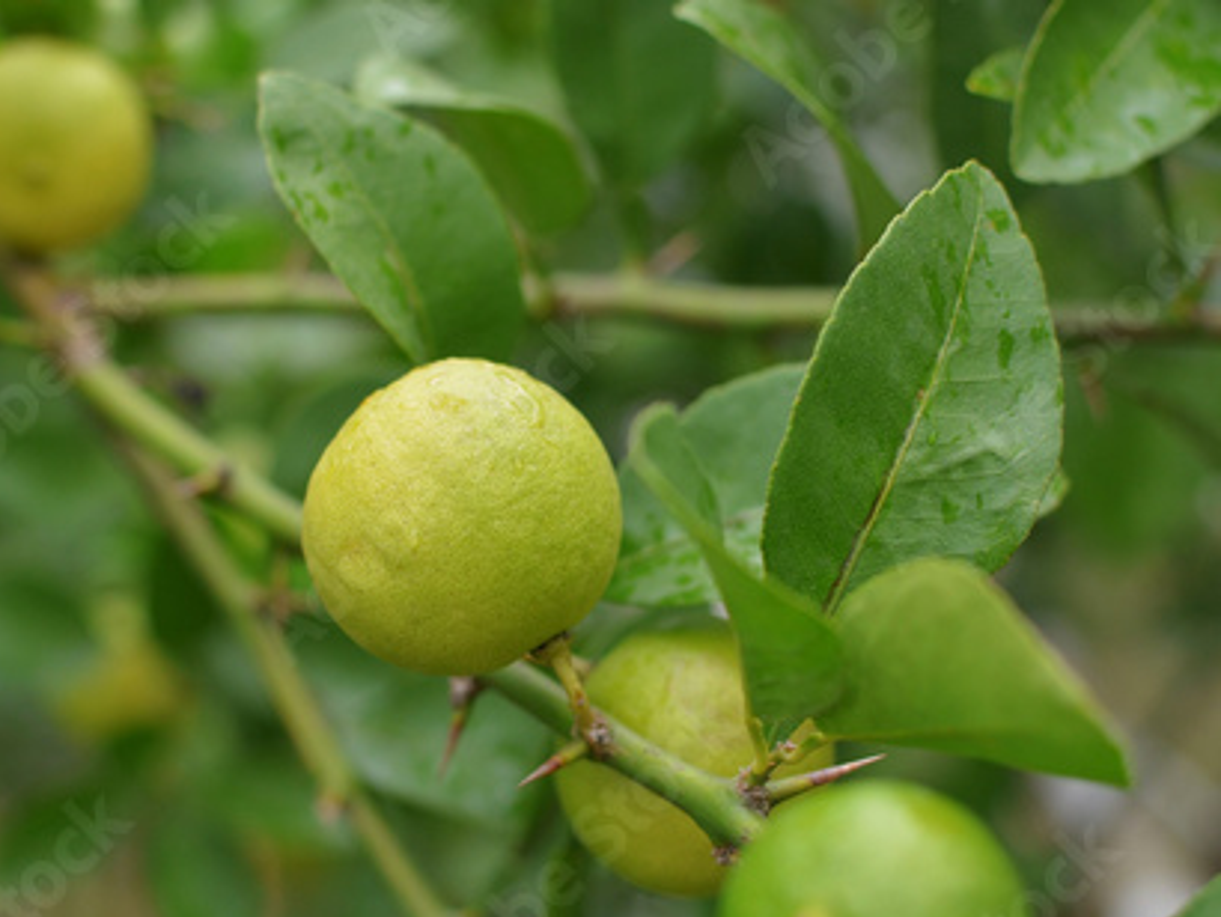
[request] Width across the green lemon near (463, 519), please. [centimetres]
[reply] 4.1 centimetres
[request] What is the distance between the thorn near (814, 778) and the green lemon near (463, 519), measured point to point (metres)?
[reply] 0.057 metres
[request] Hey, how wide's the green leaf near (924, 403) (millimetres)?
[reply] 35 millimetres
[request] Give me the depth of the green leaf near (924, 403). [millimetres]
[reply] 276 millimetres
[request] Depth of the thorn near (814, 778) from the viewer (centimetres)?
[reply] 27.1 centimetres
